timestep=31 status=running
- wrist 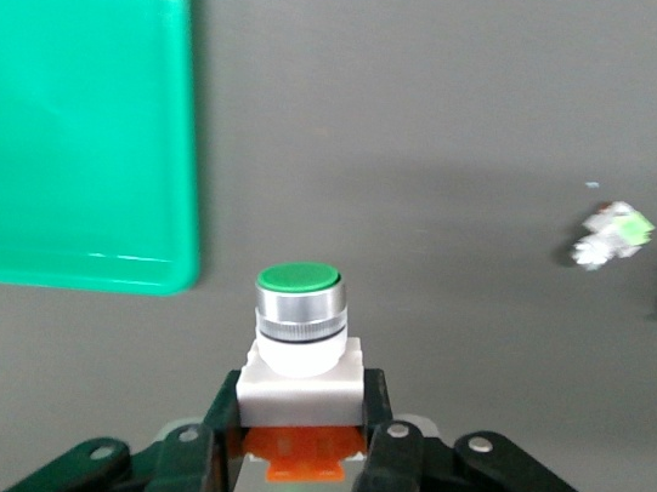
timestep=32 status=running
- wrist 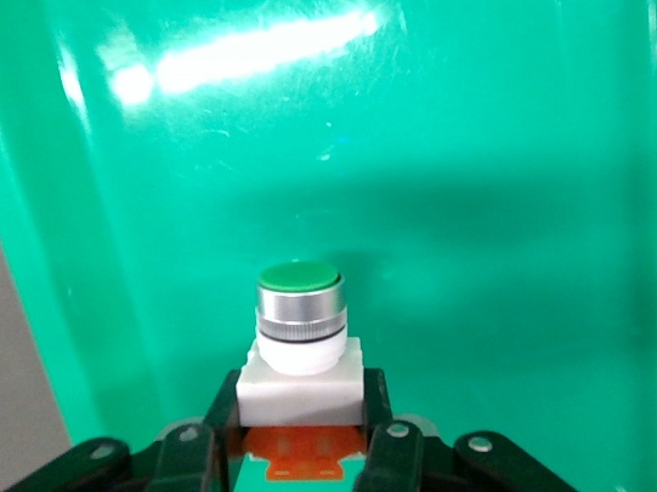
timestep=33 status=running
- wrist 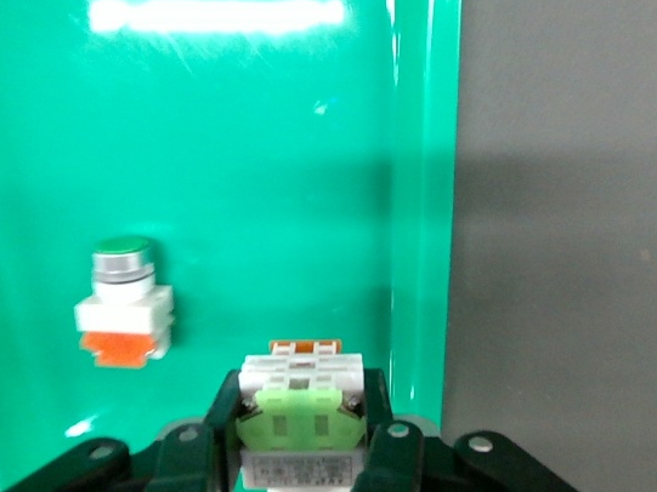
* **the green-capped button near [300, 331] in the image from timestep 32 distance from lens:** 0.13 metres
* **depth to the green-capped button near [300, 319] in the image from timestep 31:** 0.13 metres
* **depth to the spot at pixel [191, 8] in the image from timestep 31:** 0.38 metres
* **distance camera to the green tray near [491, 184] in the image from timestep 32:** 0.18 metres
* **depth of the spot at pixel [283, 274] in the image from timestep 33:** 0.26 metres
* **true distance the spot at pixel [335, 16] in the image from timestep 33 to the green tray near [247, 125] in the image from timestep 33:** 0.07 metres
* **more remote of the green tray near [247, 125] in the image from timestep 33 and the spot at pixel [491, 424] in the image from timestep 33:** The spot at pixel [491, 424] in the image from timestep 33
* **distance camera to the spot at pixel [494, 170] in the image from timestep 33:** 0.23 metres
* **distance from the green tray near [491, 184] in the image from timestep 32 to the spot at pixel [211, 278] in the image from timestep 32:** 0.12 metres
